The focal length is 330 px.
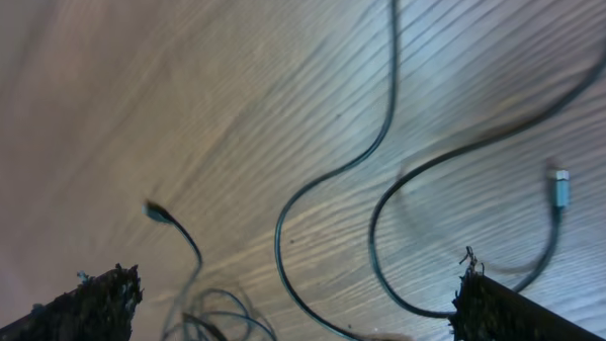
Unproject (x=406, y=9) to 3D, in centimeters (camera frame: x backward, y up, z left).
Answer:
(-24.6, 12.2, -7.8)

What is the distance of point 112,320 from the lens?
0.271ft

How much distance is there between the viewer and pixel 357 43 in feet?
0.875

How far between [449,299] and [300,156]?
188 mm

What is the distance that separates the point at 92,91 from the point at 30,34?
12.1 centimetres

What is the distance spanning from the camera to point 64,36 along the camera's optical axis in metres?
0.398

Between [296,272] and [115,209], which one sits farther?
[115,209]

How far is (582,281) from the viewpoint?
0.251 meters

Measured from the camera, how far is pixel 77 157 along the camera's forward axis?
451 millimetres

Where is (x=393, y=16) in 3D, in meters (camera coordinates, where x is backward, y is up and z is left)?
(-0.252, 0.119, -0.070)

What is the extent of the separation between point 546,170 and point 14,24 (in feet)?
1.952

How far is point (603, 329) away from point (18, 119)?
723 millimetres

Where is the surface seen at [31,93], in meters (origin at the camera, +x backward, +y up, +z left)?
(-0.453, 0.108, 0.381)

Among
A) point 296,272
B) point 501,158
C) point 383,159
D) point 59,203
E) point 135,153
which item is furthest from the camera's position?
point 59,203

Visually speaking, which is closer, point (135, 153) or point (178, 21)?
point (178, 21)

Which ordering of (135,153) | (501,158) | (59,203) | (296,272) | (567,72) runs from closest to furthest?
(567,72), (501,158), (296,272), (135,153), (59,203)

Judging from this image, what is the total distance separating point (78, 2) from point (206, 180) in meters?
0.257

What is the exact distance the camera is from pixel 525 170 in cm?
24.5

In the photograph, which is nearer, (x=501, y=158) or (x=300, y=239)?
(x=501, y=158)

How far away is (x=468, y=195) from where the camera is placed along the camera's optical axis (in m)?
0.266

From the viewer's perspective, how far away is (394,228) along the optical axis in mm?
298

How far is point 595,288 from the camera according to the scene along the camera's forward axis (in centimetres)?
24.9

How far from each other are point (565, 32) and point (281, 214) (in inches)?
10.61
